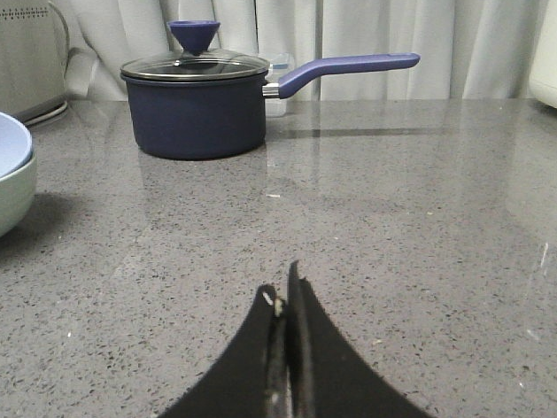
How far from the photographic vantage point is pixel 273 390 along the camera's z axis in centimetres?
7.0

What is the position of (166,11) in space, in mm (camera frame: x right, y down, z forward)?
(-180, -316, 693)

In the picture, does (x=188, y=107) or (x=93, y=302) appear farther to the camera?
(x=188, y=107)

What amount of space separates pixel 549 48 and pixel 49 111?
700mm

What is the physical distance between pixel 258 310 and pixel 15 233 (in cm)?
30.8

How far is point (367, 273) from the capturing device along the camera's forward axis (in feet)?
0.92

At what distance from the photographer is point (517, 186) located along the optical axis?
39.9 centimetres

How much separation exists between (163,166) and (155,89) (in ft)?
0.26

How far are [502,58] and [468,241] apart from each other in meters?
0.50

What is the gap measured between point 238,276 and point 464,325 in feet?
0.43

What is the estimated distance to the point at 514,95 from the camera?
2.341ft

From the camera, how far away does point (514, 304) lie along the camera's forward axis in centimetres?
25.0

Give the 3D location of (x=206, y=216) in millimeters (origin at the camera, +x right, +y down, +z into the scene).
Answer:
(-58, 6, 354)

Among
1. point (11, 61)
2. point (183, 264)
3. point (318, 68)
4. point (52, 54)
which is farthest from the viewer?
point (52, 54)

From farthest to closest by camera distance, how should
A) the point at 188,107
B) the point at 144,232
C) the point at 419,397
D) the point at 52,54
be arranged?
1. the point at 52,54
2. the point at 188,107
3. the point at 144,232
4. the point at 419,397

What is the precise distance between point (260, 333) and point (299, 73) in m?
0.44

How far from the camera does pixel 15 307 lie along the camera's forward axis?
25.5 centimetres

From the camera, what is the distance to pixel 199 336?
23.1cm

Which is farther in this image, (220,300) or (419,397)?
(220,300)

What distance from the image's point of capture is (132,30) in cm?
69.7

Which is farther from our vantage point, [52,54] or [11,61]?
[52,54]

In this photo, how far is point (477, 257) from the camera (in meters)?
0.29

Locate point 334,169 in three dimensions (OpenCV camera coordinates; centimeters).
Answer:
(5.7, -4.0, 44.6)
